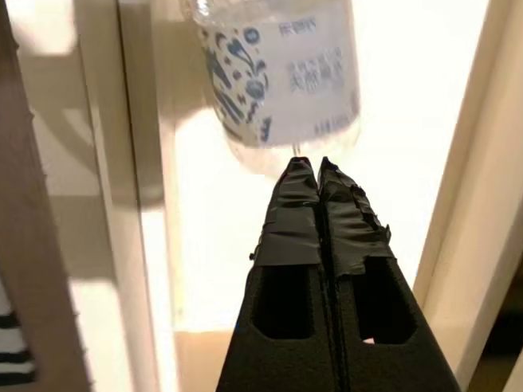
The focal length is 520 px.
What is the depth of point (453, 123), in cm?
29.3
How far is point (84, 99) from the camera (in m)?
0.17
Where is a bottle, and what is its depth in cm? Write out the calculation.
Position in the image: (291, 99)
Endpoints: (203, 50), (350, 12)
Size in pixels = sqrt((350 - 203)^2 + (50 - 12)^2) = 152 px
Actual size ≈ 6.2 cm
Distance from the camera = focal length * actual size / size in pixels = 520 * 6.2 / 152 = 21.2 cm
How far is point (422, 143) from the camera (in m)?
0.30
